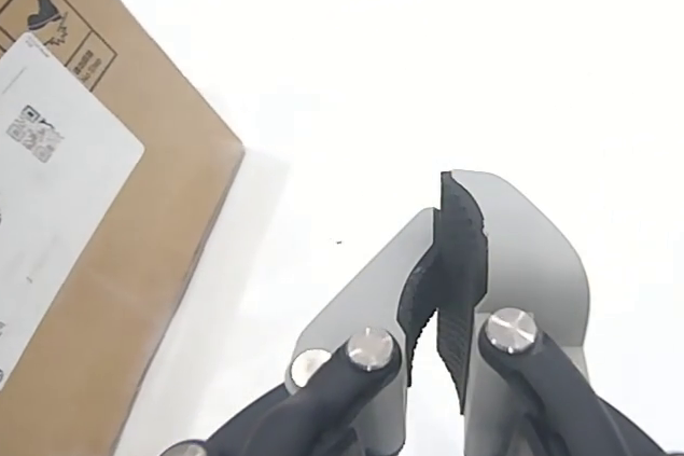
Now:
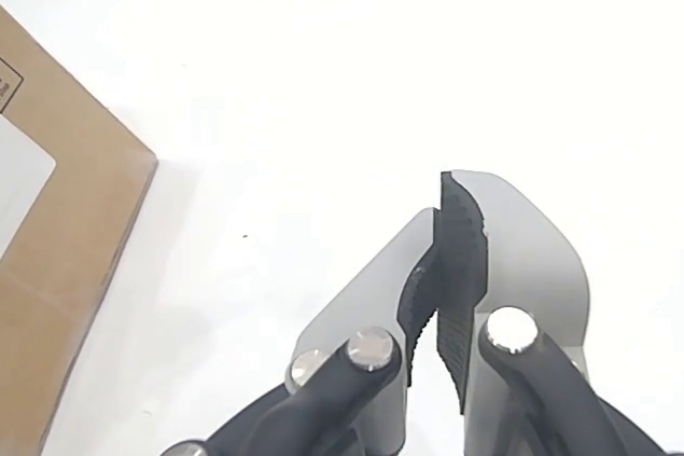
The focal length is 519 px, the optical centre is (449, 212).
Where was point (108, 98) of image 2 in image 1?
[193, 78]
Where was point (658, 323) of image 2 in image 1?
out of view
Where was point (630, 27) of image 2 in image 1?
out of view
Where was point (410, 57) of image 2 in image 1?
[526, 53]
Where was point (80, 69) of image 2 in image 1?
[165, 46]
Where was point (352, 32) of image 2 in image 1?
[459, 22]
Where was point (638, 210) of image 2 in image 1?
out of view
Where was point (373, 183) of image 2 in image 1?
hidden
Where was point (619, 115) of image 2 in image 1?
out of view
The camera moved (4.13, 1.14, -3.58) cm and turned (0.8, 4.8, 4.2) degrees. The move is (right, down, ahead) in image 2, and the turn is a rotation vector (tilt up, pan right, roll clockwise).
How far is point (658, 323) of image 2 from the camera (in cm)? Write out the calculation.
Same point in image 1: out of view, so can't triangulate
Depth by eye: about 23.2 cm
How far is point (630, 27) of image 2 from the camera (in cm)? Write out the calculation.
Same point in image 1: out of view, so can't triangulate
Depth by eye: about 33.7 cm
